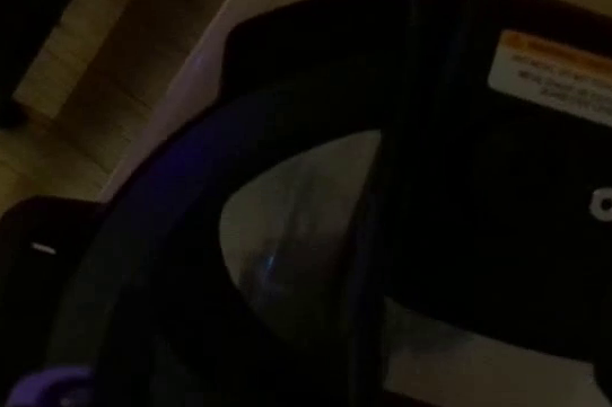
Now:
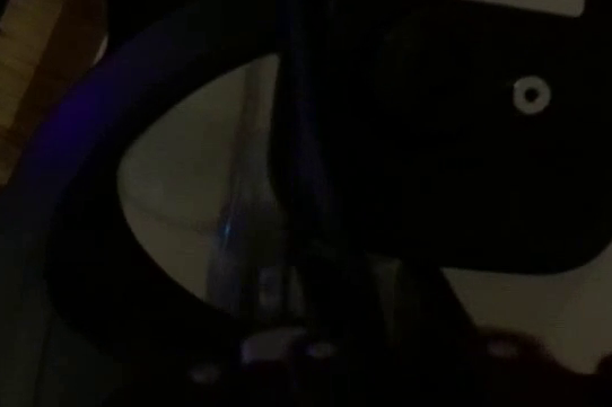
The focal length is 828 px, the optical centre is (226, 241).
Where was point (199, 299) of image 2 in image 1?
[284, 341]
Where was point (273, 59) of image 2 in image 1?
[375, 135]
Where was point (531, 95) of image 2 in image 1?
[606, 204]
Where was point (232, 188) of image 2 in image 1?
[321, 244]
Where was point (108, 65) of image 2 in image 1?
[224, 116]
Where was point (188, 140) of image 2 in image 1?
[288, 195]
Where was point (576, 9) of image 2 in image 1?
out of view
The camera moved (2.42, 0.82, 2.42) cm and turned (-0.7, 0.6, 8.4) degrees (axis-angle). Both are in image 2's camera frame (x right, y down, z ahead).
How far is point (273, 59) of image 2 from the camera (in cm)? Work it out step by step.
Same point in image 1: (375, 135)
Lens distortion: small
With the camera's turn undone = (375, 135) rotated by (0.7, -0.6, -8.4) degrees = (349, 105)
Shift in x = 349 - 273 = 76 px
Pixels from centre = 349 - 226 = 123 px
Depth = (focal length * move right - pixels from centre * move ahead) / shift = (828 * 2.42 - 123 * 2.42) / 76 = (2003.76 - 297.66) / 76 = 1706.1 / 76 = 22.4 cm
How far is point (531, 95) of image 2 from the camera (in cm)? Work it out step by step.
Same point in image 1: (606, 204)
Lens distortion: small
With the camera's turn undone = (606, 204) rotated by (0.7, -0.6, -8.4) degrees = (586, 140)
Shift in x = 586 - 531 = 55 px
Pixels from centre = 586 - 226 = 360 px
Depth = (focal length * move right - pixels from centre * move ahead) / shift = (828 * 2.42 - 360 * 2.42) / 55 = (2003.76 - 871.2) / 55 = 1132.56 / 55 = 20.6 cm
